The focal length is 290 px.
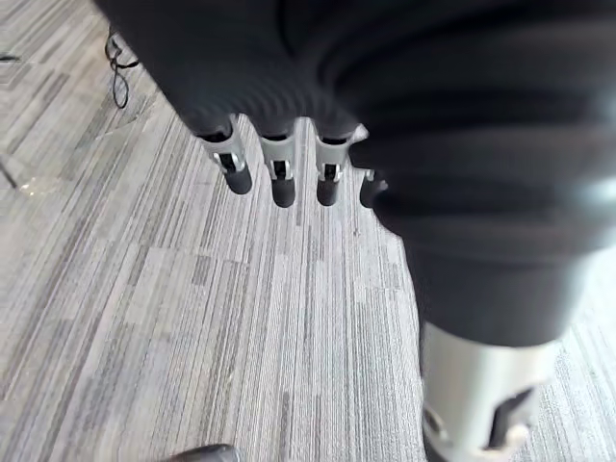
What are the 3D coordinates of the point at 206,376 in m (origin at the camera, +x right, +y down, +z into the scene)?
(-0.194, 0.240, 0.514)

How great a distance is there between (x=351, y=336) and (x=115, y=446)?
1.443 feet

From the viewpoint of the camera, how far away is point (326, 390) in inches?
22.34

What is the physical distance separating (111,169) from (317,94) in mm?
763

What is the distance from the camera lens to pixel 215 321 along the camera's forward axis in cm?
56.4

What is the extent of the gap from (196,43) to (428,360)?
0.401 feet

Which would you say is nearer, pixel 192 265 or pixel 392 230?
pixel 392 230

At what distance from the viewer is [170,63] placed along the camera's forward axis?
6.6cm

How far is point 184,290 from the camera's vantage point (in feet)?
1.887

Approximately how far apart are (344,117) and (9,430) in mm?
647

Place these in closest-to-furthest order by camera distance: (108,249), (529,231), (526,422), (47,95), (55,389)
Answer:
(529,231) → (526,422) → (55,389) → (108,249) → (47,95)

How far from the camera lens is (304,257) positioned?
2.298 ft

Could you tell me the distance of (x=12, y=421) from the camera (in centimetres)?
41.9

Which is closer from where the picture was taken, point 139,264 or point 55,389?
point 55,389

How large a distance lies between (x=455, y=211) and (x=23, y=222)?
773mm

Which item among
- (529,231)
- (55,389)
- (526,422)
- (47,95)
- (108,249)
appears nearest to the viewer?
(529,231)

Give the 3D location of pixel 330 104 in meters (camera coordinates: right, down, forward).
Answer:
(0.003, -0.032, 0.069)

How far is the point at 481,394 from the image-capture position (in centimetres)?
9.9

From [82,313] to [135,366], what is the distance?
0.439 feet

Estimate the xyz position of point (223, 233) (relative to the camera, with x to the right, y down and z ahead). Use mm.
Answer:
(-212, -15, 664)

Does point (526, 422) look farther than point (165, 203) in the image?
No

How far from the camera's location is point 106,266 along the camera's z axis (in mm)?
555

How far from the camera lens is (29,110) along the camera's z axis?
68.5 centimetres
